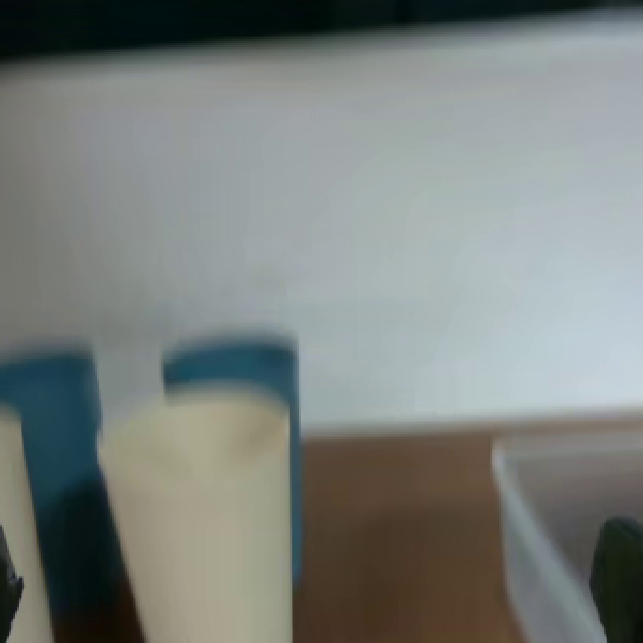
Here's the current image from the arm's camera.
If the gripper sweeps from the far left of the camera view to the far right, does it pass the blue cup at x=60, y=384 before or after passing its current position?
before
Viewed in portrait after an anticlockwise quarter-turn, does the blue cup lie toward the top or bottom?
bottom
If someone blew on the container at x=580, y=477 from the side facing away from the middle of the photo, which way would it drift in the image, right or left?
left
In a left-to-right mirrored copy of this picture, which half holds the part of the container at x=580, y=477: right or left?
left
